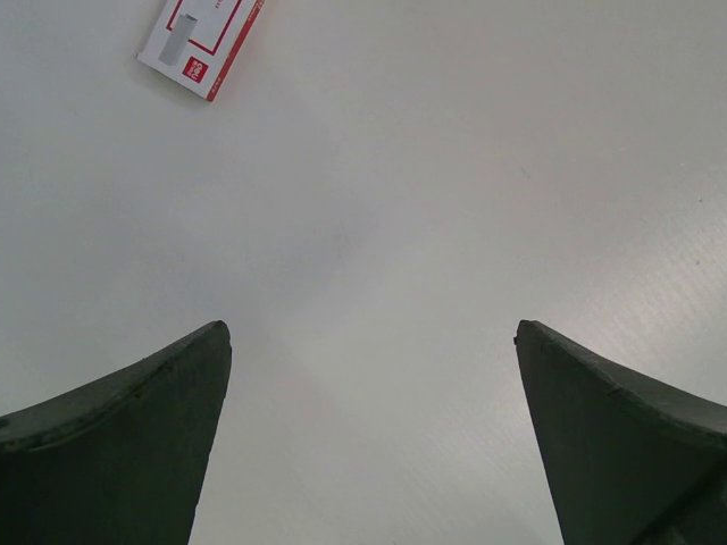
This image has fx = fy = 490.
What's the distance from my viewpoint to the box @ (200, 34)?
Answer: approximately 24 centimeters
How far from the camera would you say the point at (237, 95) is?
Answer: approximately 26 centimeters
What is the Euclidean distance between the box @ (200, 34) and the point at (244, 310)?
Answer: approximately 14 centimeters
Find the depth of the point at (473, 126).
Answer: approximately 25 centimeters
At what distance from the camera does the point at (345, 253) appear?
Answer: approximately 26 centimeters
